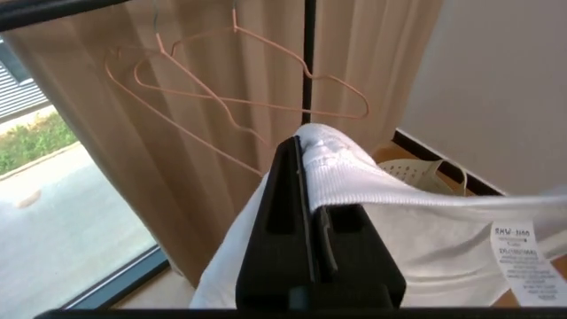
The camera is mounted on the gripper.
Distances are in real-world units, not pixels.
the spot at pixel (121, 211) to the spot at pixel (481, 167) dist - 171 cm.
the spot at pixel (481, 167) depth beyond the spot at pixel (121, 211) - 40 cm.
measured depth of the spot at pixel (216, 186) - 105 cm.
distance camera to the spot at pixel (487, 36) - 121 cm.
